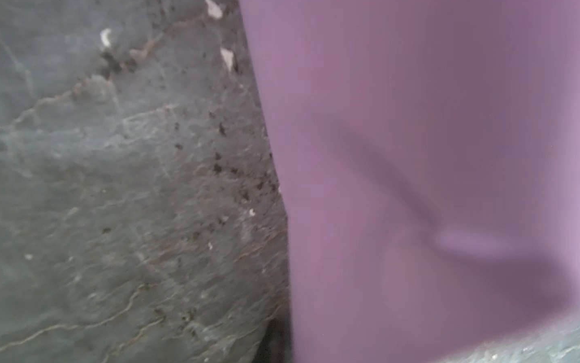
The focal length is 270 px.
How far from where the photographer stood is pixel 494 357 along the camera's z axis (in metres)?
0.135

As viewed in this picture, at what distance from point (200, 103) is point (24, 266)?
2.38 inches

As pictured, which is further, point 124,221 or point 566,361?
point 566,361

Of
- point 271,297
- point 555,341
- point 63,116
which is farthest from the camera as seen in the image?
point 555,341

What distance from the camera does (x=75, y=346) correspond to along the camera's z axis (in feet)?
0.257

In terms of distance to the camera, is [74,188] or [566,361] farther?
[566,361]

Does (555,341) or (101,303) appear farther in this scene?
(555,341)

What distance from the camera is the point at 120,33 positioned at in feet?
0.238

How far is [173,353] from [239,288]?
0.089 ft

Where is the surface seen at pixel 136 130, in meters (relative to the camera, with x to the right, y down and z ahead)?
(-0.042, -0.013, 0.076)

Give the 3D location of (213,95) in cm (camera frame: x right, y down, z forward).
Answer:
(-2.2, -2.4, 8.1)

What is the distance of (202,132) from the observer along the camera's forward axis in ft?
0.266

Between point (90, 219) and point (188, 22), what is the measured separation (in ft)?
0.187

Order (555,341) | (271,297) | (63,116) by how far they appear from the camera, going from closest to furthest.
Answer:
1. (63,116)
2. (271,297)
3. (555,341)

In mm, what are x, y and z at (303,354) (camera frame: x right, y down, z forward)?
(5, 57, 96)

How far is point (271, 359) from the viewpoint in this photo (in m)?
0.082

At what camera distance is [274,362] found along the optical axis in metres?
0.082

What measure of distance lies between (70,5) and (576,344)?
0.909 feet

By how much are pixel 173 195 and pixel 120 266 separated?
2.4 centimetres

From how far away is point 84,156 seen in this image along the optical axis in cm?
7.3

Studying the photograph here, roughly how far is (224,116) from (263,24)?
0.028 meters

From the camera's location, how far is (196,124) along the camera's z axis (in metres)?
0.080

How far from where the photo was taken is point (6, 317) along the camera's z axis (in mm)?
73
